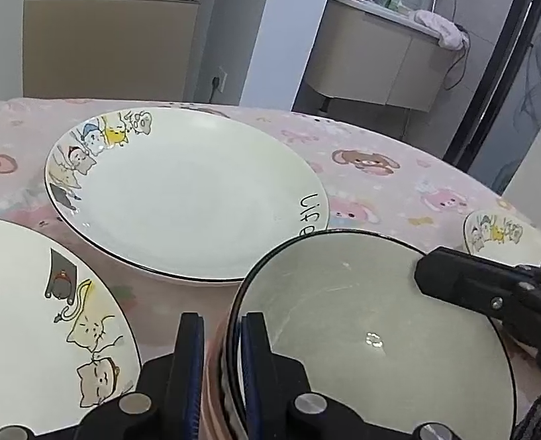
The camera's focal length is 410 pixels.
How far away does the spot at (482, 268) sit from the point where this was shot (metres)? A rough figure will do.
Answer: 0.15 m
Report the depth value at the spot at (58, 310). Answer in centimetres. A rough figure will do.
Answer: 18 cm
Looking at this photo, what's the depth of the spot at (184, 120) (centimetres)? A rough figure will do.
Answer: 36 cm
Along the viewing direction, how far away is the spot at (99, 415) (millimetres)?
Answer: 71 mm
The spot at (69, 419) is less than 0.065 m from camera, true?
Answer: no
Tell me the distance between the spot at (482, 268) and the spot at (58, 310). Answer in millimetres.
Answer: 199 mm
